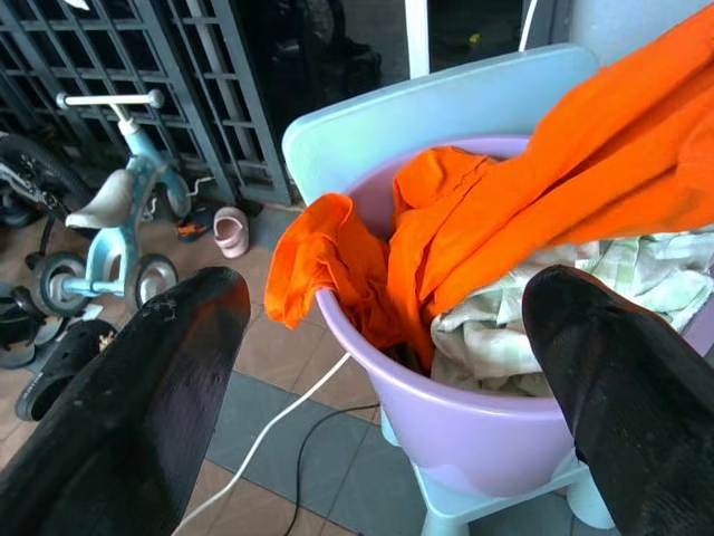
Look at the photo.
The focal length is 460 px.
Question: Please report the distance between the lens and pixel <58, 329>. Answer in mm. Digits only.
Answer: 1183

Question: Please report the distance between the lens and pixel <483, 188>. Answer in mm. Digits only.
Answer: 343

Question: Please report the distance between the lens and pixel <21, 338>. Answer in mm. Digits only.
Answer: 1168

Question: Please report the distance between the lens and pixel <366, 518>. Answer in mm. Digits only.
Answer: 817

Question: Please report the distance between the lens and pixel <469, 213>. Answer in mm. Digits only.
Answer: 345

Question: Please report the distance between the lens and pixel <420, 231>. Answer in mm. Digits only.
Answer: 383

